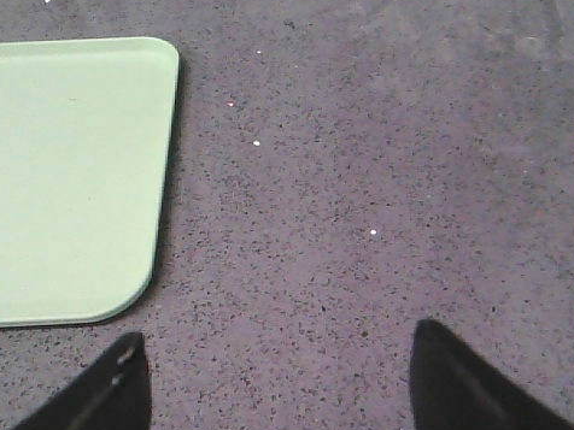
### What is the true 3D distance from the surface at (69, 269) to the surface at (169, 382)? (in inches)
The direct distance between the surface at (69, 269) and the surface at (169, 382) works out to 3.9 inches.

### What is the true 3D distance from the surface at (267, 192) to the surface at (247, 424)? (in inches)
The direct distance between the surface at (267, 192) and the surface at (247, 424) works out to 6.1 inches.

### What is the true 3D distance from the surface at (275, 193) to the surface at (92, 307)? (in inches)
The direct distance between the surface at (275, 193) and the surface at (92, 307) works out to 5.3 inches.

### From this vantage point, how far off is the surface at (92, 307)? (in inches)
By my estimate, the surface at (92, 307) is 13.1 inches from the camera.

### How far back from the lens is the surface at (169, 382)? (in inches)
The z-distance from the camera to the surface at (169, 382) is 12.2 inches.

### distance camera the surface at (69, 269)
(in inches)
Seen from the camera, the surface at (69, 269) lies at a depth of 14.0 inches.

